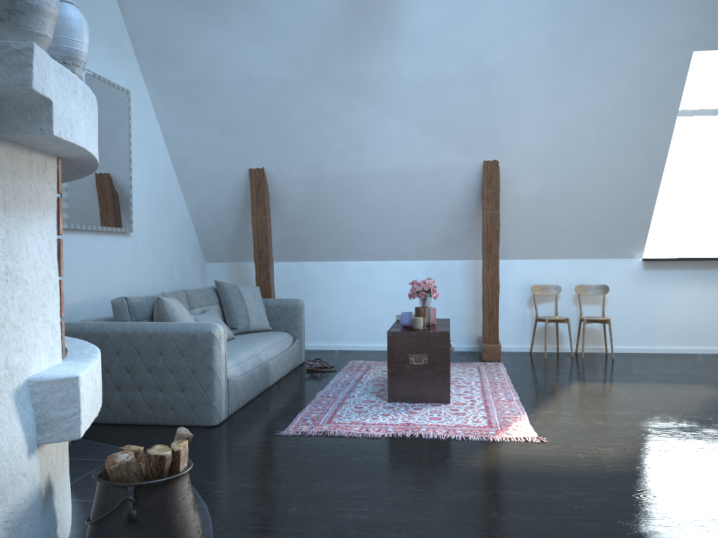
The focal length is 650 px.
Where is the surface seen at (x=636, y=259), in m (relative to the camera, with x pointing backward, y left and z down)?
(-6.57, -2.78, -0.09)

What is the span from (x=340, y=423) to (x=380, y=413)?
357 millimetres

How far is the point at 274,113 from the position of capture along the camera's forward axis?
19.3 feet

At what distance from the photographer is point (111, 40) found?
5.22 metres

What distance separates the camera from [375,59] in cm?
544

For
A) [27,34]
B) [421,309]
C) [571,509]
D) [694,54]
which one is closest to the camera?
[27,34]

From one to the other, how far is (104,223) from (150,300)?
3.07 ft

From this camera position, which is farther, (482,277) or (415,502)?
(482,277)

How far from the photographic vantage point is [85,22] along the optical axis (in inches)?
82.5

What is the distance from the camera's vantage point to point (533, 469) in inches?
121

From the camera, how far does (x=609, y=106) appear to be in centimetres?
551

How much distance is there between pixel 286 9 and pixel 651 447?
4100 mm

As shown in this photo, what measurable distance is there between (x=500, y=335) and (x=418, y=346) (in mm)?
2557

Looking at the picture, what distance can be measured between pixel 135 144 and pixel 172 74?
0.70 meters

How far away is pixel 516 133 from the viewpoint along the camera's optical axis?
5.77 m

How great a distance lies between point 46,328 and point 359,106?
4.07m

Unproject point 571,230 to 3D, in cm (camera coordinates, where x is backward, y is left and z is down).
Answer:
(-642, -208, -38)

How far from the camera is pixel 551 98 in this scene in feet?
18.1

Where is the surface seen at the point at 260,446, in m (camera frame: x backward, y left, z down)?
(-3.48, 0.53, 0.95)

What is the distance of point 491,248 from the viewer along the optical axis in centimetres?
612

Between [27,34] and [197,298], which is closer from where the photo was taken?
[27,34]

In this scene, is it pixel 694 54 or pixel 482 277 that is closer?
pixel 694 54

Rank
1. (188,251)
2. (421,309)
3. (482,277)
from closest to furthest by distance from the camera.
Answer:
(421,309)
(482,277)
(188,251)
